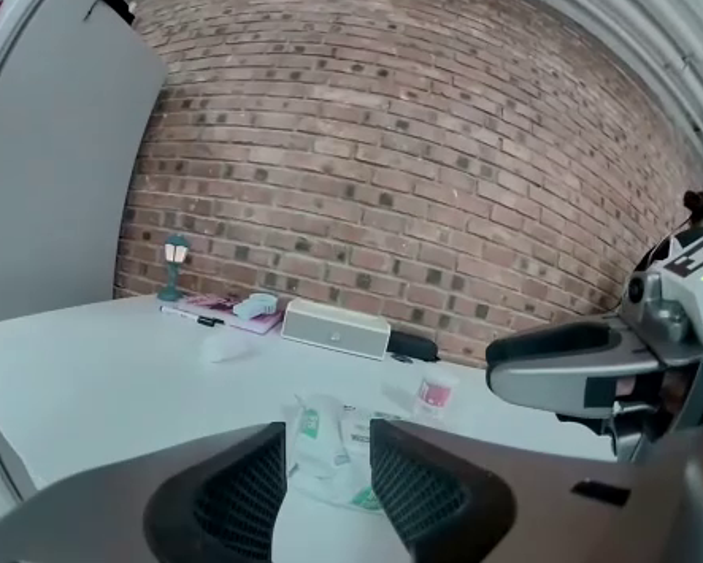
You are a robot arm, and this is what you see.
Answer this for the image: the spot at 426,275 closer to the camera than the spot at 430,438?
No.
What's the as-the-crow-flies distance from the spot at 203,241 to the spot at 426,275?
65.8 cm.
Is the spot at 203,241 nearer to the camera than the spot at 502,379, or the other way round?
The spot at 502,379.
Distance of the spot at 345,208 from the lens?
65.4 cm.
